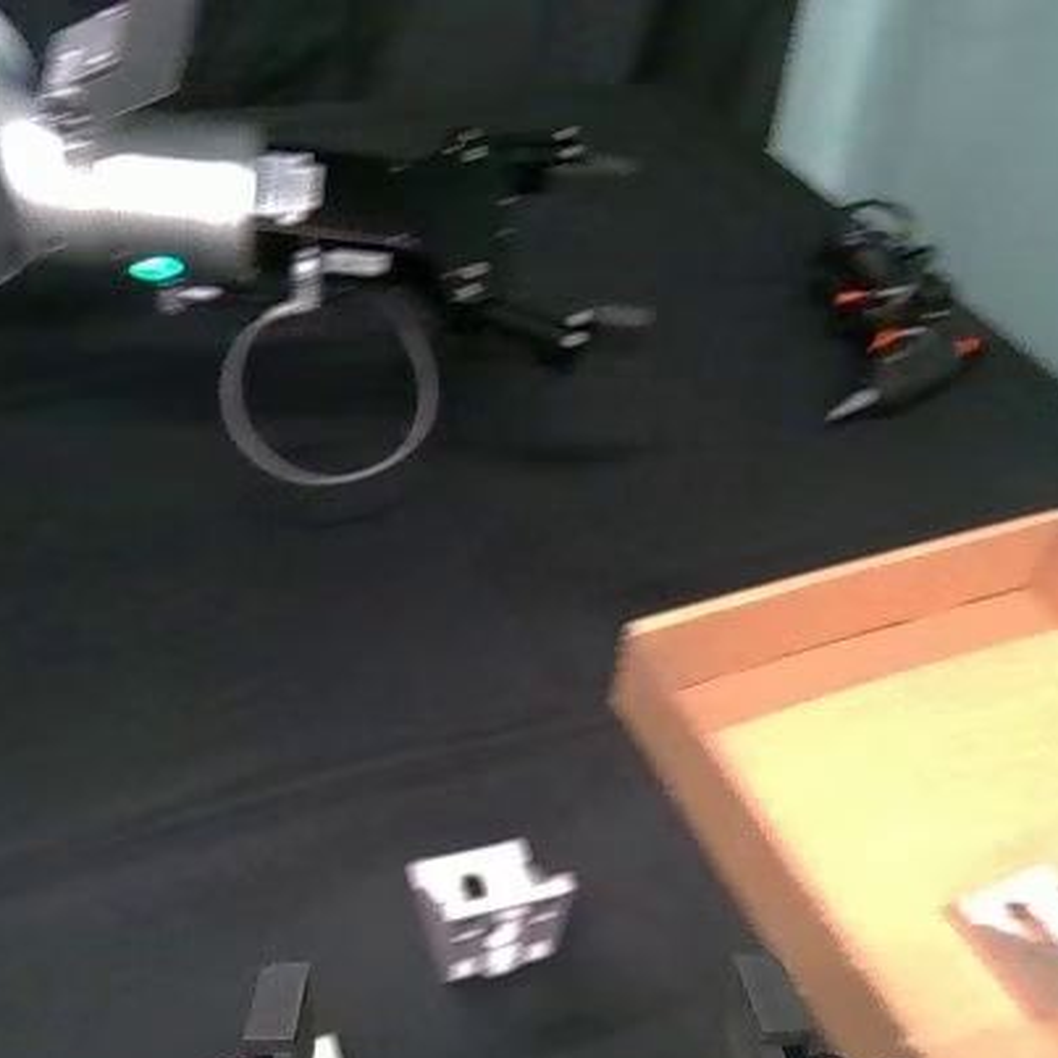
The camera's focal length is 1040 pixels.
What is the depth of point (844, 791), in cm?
35.9
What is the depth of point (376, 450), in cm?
47.5
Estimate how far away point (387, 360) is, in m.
0.53
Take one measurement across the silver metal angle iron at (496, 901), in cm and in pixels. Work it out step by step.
Actual span ≈ 4.0 cm
Endpoints: (484, 845), (512, 973)
Span in the image = √((512 − 484)² + (973 − 845)²) = 131 px
